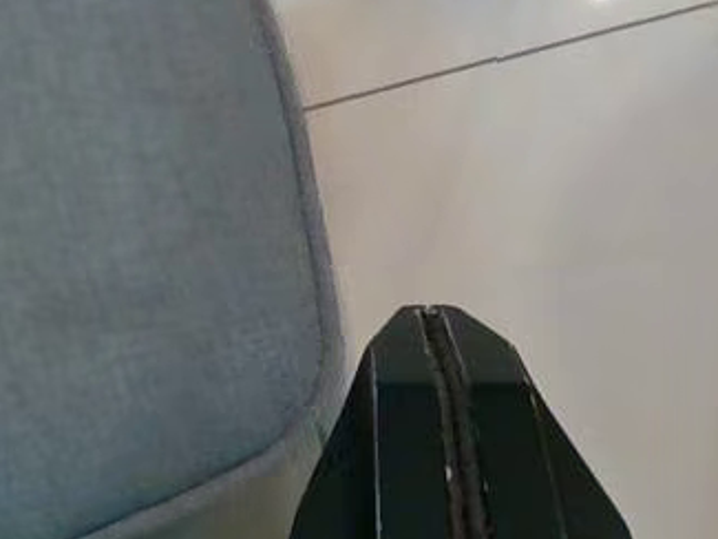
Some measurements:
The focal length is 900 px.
<question>Relative to the spot at (x=208, y=436), how far back does the spot at (x=537, y=246) sit (centimeters)?</question>
<answer>41.7</answer>
<question>I want to know how far the glossy white floor at (x=577, y=164) is from the camera. Use centimeters.</question>
<answer>64.0</answer>
<question>Distance between the glossy white floor at (x=577, y=164) and the spot at (x=208, y=436) please
Use centimeters.</question>
<answer>49.0</answer>
